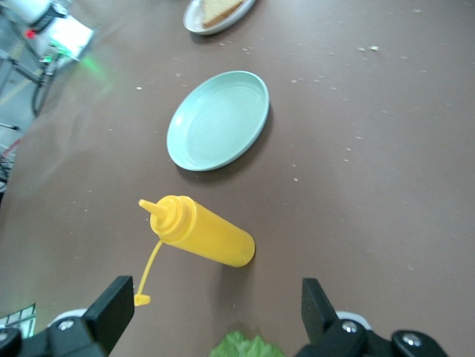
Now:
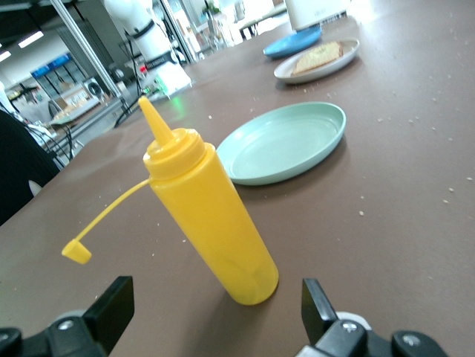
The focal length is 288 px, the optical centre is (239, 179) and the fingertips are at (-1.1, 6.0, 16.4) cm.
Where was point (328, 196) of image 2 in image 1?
[269, 168]
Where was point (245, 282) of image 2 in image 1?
[237, 259]
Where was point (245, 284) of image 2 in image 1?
[237, 259]
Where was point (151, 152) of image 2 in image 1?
[158, 227]
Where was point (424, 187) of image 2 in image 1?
[333, 149]
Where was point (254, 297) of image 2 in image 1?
[244, 262]
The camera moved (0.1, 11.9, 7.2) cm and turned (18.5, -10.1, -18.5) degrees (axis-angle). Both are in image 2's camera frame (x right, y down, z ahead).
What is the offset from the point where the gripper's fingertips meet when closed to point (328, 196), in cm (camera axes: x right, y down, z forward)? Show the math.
In image 1: (269, 168)
Lens distortion: small
Without the rotation = (269, 168) rotated by (-18.5, 10.1, 18.5) degrees = (310, 283)
Parallax in y = 283 - 196 = 87 px
Pixels from centre = 283 - 179 = 104 px
Depth = (focal length * move down - pixels from centre * move ahead) / parallax = (288 * 11.9 - 104 * 7.2) / 87 = (3427.2 - 748.8) / 87 = 2678.4 / 87 = 30.8 cm
Right of the camera = (x - centre x) * depth / focal length = (328 - 239) * 30.8 / 288 = 9.5 cm
Down from the camera = (y - centre y) * depth / focal length = (196 - 179) * 30.8 / 288 = 1.8 cm
Offset = (right, down, depth) - fingertips = (9.5, 1.8, 30.8) - (-1.1, 6.0, 16.4) = (10.6, -4.2, 14.4) cm
Between the fingers? no
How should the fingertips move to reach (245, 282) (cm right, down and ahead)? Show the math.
In image 1: (237, 259)
Lens distortion: small
Without the rotation = (237, 259) rotated by (-18.5, 10.1, 18.5) degrees = (245, 376)
Parallax in y = 376 - 282 = 94 px
Pixels from centre = 376 - 179 = 197 px
Depth = (focal length * move down - pixels from centre * move ahead) / parallax = (288 * 11.9 - 197 * 7.2) / 94 = (3427.2 - 1418.4) / 94 = 2008.8 / 94 = 21.4 cm
Right of the camera = (x - centre x) * depth / focal length = (245 - 239) * 21.4 / 288 = 0.4 cm
Down from the camera = (y - centre y) * depth / focal length = (282 - 179) * 21.4 / 288 = 7.7 cm
Offset = (right, down, depth) - fingertips = (0.4, 7.7, 21.4) - (-1.1, 6.0, 16.4) = (1.5, 1.7, 5.0) cm
Between the fingers? no
